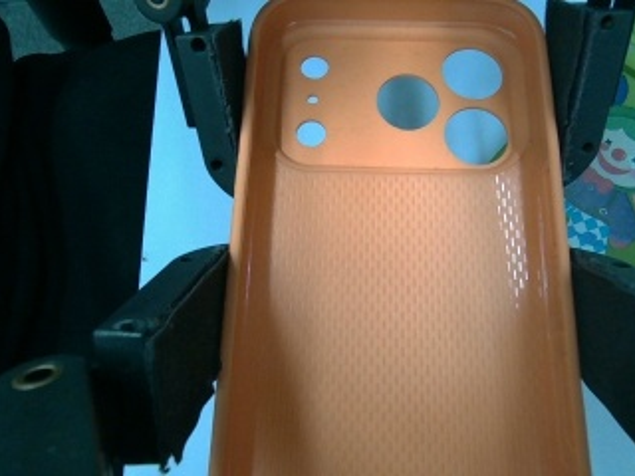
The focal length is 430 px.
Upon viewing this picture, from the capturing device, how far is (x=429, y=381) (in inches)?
3.27

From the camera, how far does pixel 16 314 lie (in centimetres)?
23.6

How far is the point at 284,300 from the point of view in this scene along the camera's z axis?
0.09 meters

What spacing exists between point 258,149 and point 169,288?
39mm

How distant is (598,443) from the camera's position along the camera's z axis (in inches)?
5.73

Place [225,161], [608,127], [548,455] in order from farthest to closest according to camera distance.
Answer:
1. [608,127]
2. [225,161]
3. [548,455]

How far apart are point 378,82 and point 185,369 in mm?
76

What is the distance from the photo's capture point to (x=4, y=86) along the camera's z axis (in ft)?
0.83

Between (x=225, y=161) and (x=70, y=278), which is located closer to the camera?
(x=225, y=161)

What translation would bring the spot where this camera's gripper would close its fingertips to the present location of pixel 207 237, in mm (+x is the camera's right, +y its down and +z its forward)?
(-65, -9, 78)

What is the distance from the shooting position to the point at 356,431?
0.268ft

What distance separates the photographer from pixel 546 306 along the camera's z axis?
0.276 ft

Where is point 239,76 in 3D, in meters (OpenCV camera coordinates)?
(-0.018, -0.037, 0.099)

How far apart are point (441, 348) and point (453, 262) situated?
0.059 ft

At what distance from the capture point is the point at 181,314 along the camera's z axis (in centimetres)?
6.7

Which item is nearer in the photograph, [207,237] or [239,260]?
[239,260]

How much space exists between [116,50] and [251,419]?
280 mm

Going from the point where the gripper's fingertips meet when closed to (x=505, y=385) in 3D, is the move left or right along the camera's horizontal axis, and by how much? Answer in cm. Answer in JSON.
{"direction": "right", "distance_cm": 1.9}

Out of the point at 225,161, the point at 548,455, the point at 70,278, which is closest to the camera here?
the point at 548,455

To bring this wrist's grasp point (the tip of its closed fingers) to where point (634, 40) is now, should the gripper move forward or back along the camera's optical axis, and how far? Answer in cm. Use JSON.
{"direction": "forward", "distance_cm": 6.9}

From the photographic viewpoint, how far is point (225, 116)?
10.1cm

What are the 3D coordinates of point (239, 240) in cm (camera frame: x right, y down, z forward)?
(-1.6, 0.1, 8.8)

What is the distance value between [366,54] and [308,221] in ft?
0.15

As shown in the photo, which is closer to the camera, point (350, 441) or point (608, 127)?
point (350, 441)

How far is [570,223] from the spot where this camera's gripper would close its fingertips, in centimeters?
9.4

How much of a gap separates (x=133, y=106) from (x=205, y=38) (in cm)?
19.7

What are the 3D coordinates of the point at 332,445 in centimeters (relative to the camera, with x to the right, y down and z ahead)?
(0.3, 3.9, 8.1)
